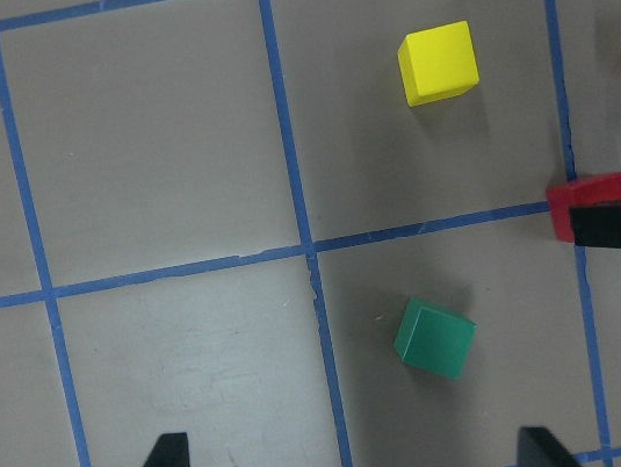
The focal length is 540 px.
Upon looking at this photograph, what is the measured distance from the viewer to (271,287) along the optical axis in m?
0.486

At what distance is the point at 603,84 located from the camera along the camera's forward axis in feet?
1.557

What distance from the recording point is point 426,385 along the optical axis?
49.2 cm

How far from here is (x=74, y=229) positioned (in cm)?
48.2

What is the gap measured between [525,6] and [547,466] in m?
0.447

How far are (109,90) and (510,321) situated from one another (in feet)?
1.357

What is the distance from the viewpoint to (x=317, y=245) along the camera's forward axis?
0.484 meters

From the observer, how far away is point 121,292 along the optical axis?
19.14 inches

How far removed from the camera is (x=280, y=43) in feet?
1.550

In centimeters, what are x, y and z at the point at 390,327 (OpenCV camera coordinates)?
(7.3, 8.5, 48.9)

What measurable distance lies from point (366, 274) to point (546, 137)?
0.200 metres

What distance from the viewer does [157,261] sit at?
1.589 feet

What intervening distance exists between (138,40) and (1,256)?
0.229 meters

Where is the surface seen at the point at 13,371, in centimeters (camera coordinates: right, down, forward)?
(-27.4, 12.7, 49.1)

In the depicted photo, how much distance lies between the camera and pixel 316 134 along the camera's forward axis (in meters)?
0.477

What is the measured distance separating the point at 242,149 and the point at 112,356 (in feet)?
0.733

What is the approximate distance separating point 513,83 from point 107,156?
36.4 cm

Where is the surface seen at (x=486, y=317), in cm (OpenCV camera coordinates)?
(16.1, 7.7, 48.8)
